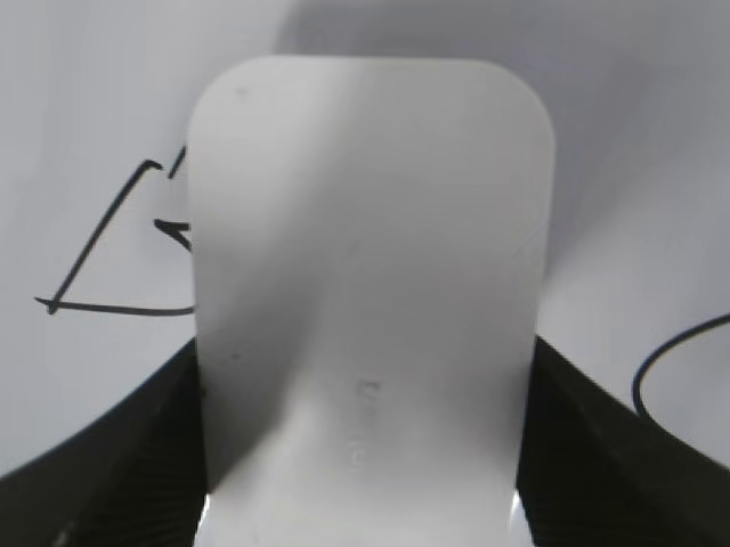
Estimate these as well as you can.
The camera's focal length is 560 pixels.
The depth of the spot at (683, 354) is 0.16 m.
A string stretched from the spot at (698, 341) to the spot at (232, 475) would measure 0.13 m.
Of the spot at (232, 475) and the spot at (159, 228), the camera is farther from the spot at (159, 228).
